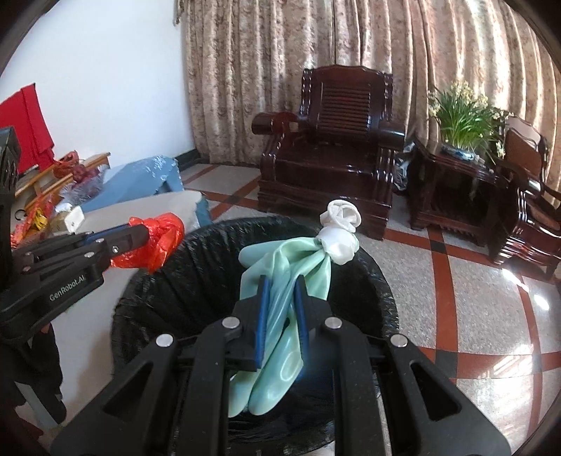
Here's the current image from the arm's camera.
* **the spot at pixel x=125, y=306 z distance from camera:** 20.3 centimetres.
